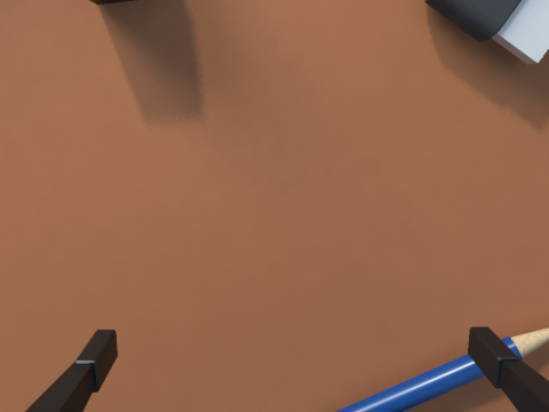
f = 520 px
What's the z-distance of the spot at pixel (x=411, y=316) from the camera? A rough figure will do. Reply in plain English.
It's roughly 19cm from the lens.
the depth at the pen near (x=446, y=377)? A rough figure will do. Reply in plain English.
Somewhere near 19cm.
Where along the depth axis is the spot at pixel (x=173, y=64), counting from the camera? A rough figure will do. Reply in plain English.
18cm from the camera.
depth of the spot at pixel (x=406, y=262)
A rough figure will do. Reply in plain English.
About 19cm from the camera.
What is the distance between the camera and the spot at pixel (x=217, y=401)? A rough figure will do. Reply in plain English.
Its depth is about 20cm.
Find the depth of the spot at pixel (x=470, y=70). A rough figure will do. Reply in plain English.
Looks like 18cm.
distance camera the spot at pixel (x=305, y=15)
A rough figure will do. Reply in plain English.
Roughly 17cm.
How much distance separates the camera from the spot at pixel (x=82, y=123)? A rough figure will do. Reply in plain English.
Roughly 18cm.
